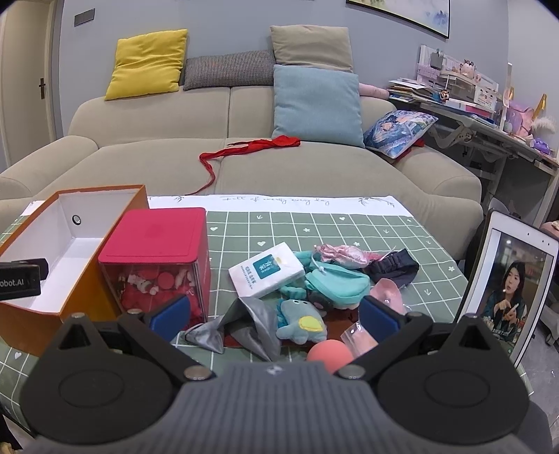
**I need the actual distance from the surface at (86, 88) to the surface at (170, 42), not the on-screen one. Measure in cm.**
63.6 cm

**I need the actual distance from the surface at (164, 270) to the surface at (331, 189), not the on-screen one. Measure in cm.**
57.9 cm

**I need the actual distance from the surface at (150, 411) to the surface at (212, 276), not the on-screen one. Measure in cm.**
36.5 cm

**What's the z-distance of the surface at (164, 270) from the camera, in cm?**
26.1 cm

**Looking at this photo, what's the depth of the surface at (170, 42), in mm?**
1039 mm

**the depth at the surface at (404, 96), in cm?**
119.4 cm

